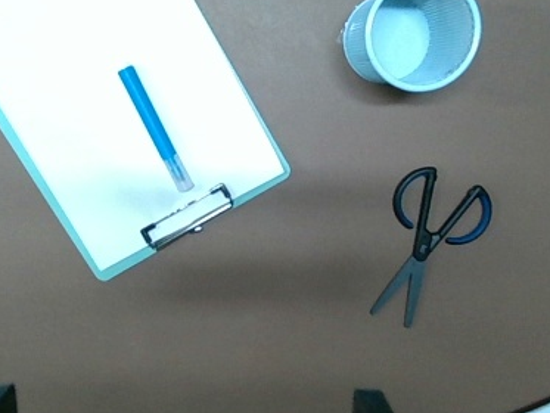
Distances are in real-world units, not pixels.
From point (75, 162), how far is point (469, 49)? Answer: 36.4 cm
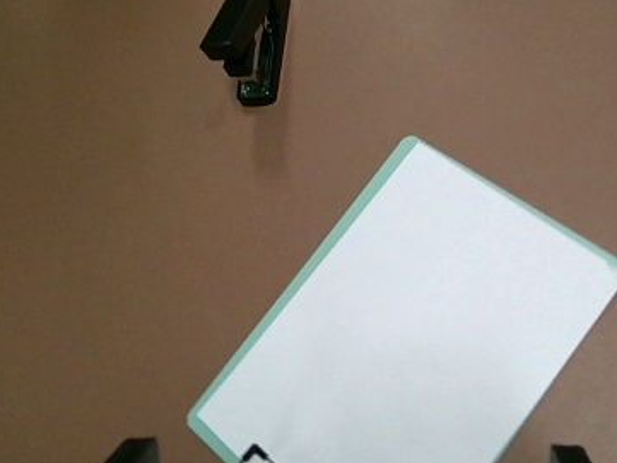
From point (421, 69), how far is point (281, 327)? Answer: 26.5 cm
